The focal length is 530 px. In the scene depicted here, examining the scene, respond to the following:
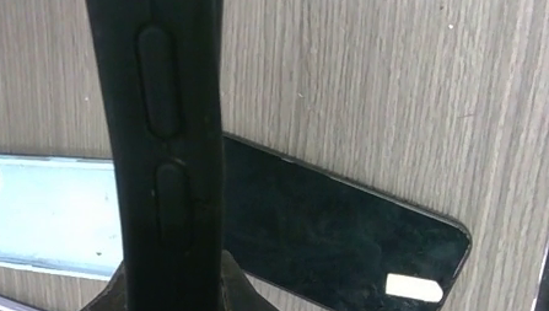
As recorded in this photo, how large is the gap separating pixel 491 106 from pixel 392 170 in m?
0.053

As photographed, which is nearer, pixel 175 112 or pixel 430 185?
pixel 175 112

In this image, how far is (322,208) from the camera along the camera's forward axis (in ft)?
0.935

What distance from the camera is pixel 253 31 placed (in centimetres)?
28.1

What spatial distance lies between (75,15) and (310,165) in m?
0.159

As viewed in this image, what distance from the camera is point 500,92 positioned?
0.265m

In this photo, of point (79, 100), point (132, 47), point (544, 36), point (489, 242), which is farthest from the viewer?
point (79, 100)

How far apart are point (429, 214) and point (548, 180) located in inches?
2.13

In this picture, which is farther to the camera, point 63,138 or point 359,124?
point 63,138

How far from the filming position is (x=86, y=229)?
1.053 feet

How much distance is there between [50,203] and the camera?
1.059 ft

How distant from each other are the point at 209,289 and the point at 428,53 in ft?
0.751

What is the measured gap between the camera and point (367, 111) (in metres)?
0.278

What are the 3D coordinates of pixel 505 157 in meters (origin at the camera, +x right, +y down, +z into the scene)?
(0.107, 0.002, 0.270)

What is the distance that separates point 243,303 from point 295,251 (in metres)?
0.197

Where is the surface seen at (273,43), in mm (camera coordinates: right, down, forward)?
(-2, -57, 281)

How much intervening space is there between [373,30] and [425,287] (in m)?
0.130

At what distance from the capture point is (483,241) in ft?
0.915

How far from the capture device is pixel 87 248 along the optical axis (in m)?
0.323

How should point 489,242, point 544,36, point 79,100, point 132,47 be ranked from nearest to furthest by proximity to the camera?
1. point 132,47
2. point 544,36
3. point 489,242
4. point 79,100

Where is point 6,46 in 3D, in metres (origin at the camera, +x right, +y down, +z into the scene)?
(-0.165, -0.068, 0.311)

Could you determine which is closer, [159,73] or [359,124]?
[159,73]

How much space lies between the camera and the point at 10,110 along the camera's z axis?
0.320 meters
